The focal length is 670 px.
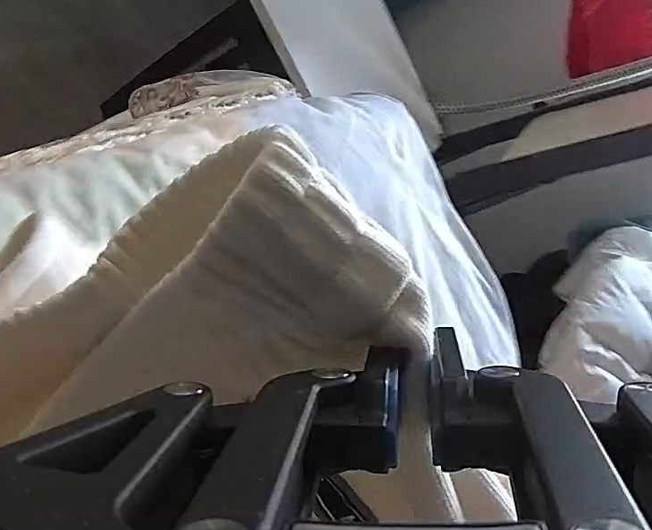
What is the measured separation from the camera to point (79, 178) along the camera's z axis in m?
0.36

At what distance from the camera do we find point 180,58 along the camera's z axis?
1.10 meters

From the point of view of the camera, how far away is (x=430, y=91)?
5.468ft

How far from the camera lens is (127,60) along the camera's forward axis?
1.28m

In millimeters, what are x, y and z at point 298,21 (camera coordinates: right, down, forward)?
(-49, -378, 1002)

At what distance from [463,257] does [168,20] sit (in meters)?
1.03

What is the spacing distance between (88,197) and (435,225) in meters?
0.35

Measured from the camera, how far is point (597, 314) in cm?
111.0

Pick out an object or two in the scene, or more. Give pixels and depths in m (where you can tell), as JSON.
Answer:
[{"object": "red bag", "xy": [614, 22], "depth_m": 1.200}, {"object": "cream garment", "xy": [264, 246]}]

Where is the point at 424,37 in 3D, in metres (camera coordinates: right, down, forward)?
(0.245, -0.579, 1.629)

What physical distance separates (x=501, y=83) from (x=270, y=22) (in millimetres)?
796

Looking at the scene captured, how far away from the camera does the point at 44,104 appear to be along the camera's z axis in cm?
110.4

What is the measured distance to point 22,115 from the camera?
3.487 feet

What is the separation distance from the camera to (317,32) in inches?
40.66

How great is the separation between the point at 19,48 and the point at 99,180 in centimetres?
89.9
